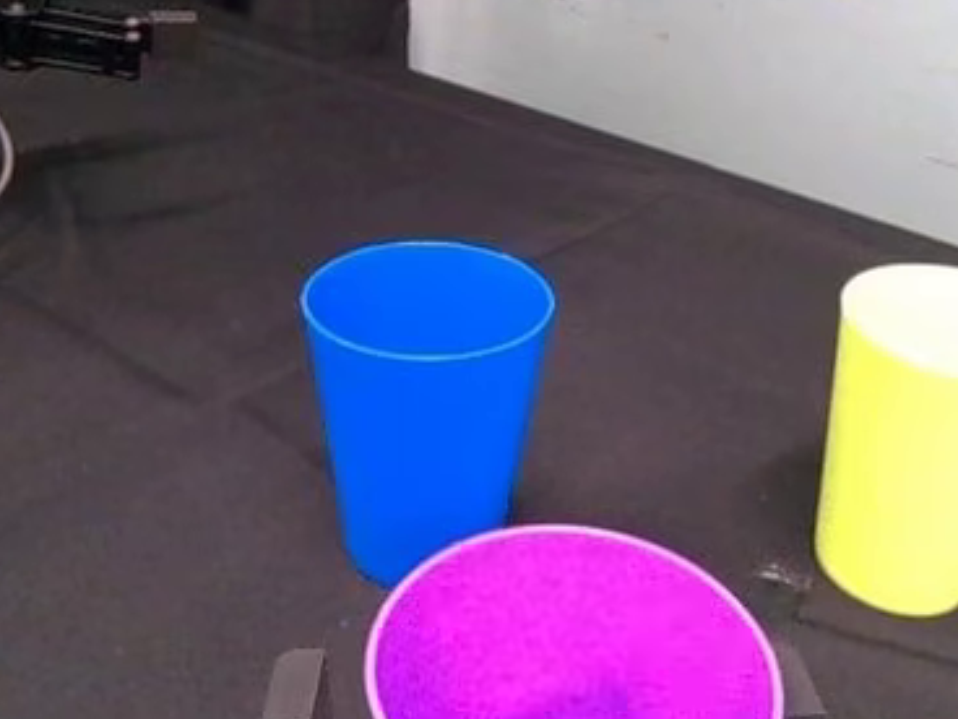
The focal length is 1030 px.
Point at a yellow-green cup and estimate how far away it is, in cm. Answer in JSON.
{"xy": [920, 524], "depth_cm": 26.2}
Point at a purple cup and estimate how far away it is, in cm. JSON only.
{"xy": [579, 699], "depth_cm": 20.0}
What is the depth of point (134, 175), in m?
0.53
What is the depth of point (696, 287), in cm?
45.0
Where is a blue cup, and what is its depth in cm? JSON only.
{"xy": [428, 329], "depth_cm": 30.0}
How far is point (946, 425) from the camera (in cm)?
24.3
